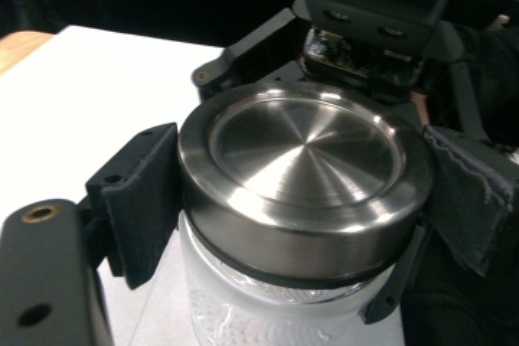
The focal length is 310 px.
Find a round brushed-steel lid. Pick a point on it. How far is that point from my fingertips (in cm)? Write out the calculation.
Where the fingertips would meet: pixel (293, 159), depth ≈ 10.8 cm
Round brushed-steel lid: pixel (307, 165), depth ≈ 8.2 cm
Ahead = object depth − fingertip depth = 8.2 − 10.8 = -2.6 cm
Right of the fingertips ≈ 0.3 cm
Down from the fingertips ≈ 0.3 cm
Distance = √(ahead² + right² + down²) = √((-2.6)² + 0.3² + 0.3²) = 2.6 cm
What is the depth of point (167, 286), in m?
0.25
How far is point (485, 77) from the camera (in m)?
0.23
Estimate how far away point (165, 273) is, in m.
0.26
